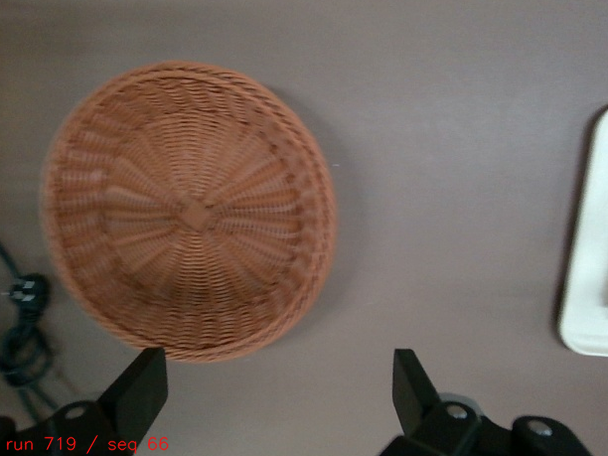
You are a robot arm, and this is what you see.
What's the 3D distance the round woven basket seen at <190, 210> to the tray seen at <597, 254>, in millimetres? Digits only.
428

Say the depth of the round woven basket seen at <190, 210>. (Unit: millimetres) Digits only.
406

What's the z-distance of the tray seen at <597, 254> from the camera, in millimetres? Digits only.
393

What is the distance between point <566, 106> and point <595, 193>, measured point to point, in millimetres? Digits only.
92

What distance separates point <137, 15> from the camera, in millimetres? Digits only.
397

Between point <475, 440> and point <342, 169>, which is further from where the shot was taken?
point <342, 169>

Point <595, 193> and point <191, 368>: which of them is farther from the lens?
point <191, 368>

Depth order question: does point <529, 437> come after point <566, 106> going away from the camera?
No.

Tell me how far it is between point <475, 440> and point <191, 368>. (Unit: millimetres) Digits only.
421

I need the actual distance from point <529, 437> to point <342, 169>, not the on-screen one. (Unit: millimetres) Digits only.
333

